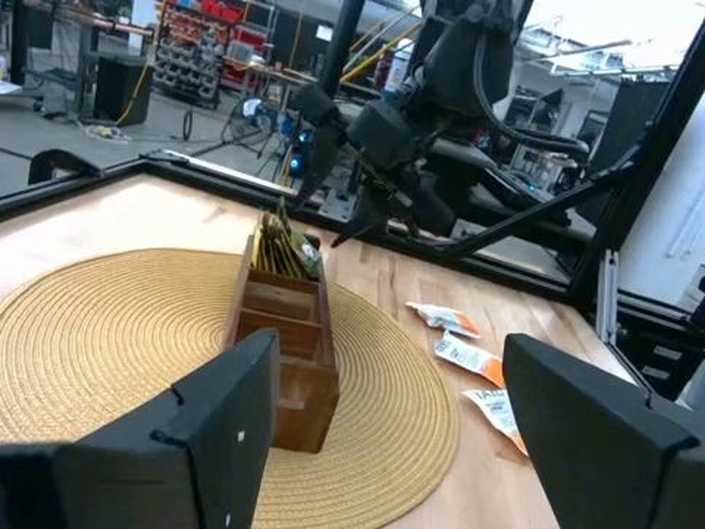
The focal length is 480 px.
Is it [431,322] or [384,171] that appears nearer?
[384,171]

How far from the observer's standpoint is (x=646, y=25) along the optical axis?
3.597 meters

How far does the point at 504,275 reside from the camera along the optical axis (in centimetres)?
80.5

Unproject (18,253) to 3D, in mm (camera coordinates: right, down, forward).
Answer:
(-305, -10, 433)

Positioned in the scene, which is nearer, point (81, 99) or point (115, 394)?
point (115, 394)

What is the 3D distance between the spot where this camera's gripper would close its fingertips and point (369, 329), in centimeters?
40.4

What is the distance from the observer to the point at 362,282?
2.044 feet

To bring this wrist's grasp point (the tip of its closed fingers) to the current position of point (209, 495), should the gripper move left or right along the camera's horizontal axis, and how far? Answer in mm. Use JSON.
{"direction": "left", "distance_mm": 31}

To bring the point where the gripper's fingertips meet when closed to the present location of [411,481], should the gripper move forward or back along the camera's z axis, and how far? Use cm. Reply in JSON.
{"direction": "forward", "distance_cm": 22.0}

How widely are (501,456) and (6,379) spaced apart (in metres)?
0.362

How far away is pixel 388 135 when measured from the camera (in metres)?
0.404

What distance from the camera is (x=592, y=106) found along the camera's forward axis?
12.547ft

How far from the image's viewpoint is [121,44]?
157.64 inches

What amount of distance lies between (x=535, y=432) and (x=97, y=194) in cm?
64.7

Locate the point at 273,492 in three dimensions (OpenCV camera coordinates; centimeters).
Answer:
(-4.7, 13.8, 28.5)

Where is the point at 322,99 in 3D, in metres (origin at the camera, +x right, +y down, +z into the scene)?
(-0.028, -0.152, 0.439)

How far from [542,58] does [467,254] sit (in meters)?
3.822

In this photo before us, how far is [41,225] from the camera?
0.491 metres

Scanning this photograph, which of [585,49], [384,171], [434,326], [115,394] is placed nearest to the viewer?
[115,394]

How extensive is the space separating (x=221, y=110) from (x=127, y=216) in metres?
4.178

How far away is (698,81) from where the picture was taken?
677 mm

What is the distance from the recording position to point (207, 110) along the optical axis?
440.5 cm

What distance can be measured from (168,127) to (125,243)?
13.327 ft

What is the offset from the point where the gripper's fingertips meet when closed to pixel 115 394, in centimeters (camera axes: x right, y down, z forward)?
(-16.9, 6.7, 20.7)

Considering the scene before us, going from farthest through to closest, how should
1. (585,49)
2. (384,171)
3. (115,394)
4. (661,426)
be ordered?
(585,49)
(384,171)
(115,394)
(661,426)

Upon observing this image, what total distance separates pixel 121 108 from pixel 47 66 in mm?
802

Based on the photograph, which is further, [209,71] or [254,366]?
[209,71]
